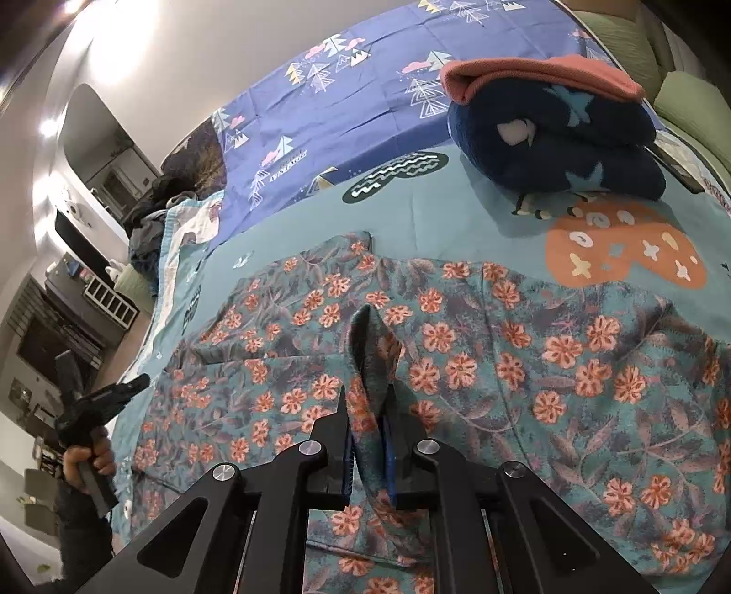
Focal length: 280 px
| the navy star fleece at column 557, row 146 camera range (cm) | 15 |
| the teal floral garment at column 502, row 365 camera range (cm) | 13 |
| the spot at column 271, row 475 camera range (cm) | 6 |
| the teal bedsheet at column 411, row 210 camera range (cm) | 26 |
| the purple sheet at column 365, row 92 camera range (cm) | 63 |
